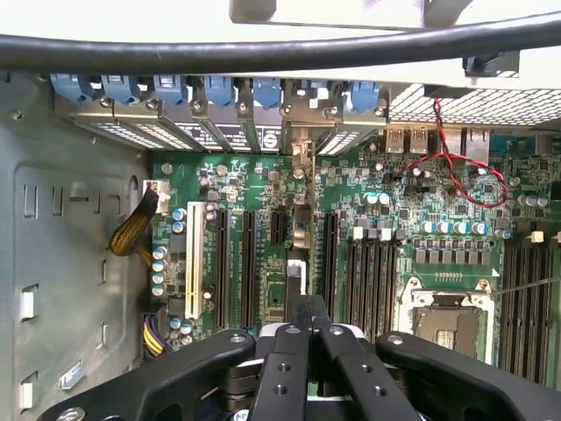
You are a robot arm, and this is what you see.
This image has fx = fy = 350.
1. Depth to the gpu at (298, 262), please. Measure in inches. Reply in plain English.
From the lens, the gpu at (298, 262) is about 8 inches away.
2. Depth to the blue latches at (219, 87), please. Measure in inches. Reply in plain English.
From the lens, the blue latches at (219, 87) is about 5 inches away.
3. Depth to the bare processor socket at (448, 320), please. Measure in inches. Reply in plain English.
From the lens, the bare processor socket at (448, 320) is about 11 inches away.
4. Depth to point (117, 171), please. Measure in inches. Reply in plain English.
From the lens, point (117, 171) is about 9 inches away.
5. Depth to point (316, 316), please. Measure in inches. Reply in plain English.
From the lens, point (316, 316) is about 5 inches away.
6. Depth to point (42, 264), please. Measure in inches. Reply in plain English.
From the lens, point (42, 264) is about 6 inches away.
